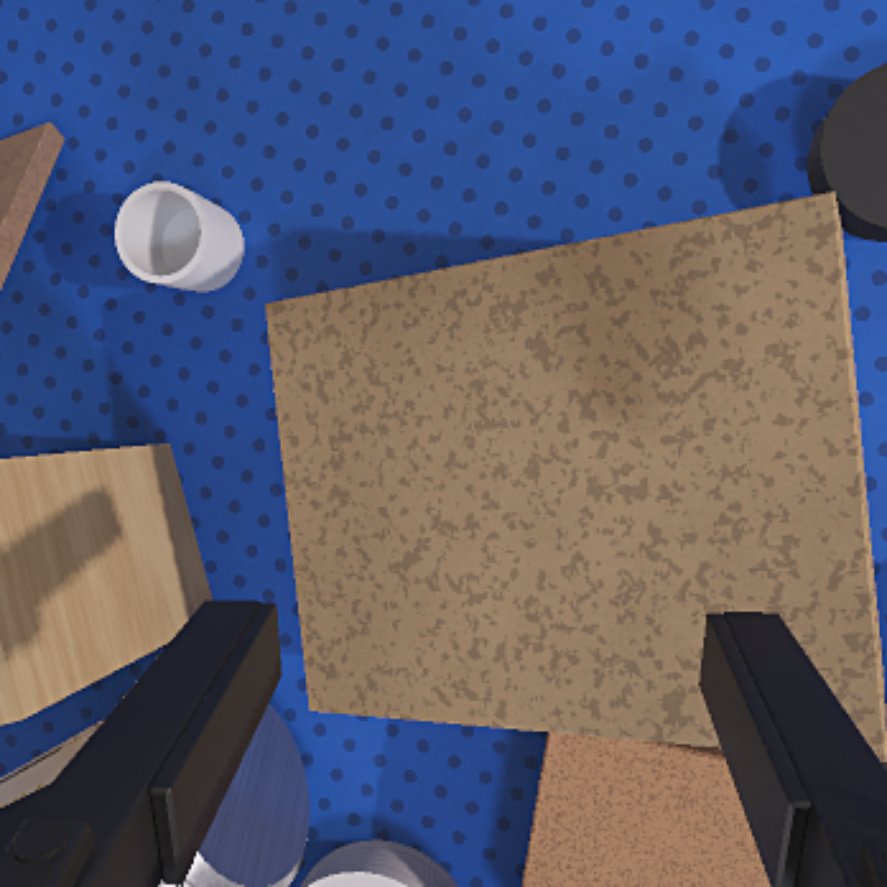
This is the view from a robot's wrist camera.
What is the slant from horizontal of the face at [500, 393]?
16 deg
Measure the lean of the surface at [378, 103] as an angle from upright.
90 deg
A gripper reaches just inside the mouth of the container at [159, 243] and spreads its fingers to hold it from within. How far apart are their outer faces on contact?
2.8 centimeters
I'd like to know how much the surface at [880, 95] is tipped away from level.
0 deg
